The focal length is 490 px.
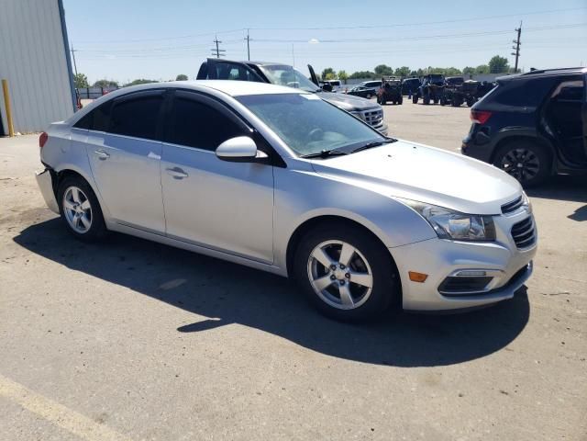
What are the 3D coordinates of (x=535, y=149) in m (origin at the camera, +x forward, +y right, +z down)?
(7.18, 3.52, -1.04)

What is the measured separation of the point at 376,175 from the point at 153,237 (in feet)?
7.22

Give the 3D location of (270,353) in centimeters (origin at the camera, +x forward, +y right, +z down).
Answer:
(315, -15, 85)

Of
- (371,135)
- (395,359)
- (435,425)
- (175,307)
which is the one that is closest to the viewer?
(435,425)

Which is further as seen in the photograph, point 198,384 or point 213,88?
point 213,88

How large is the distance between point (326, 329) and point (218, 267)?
1480 mm

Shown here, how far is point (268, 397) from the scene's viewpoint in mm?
2727

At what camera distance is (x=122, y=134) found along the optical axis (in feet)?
15.1

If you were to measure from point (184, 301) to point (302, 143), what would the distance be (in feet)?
5.06

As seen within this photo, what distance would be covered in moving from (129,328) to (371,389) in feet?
5.72

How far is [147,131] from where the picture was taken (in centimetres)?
444

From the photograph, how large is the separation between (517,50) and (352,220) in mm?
83383

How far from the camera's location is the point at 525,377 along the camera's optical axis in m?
2.88

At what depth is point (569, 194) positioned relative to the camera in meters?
7.18

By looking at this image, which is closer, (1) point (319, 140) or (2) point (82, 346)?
(2) point (82, 346)

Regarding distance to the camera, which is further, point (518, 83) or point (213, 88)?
point (518, 83)

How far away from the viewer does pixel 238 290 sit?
407cm

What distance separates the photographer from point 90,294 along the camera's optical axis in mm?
4004

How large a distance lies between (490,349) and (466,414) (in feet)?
2.40

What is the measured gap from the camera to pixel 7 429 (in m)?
2.48

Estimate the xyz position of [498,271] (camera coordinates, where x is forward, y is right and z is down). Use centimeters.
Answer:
(320, 133, 33)

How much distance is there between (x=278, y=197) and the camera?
362 centimetres

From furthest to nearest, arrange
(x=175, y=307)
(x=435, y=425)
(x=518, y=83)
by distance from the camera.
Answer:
(x=518, y=83)
(x=175, y=307)
(x=435, y=425)
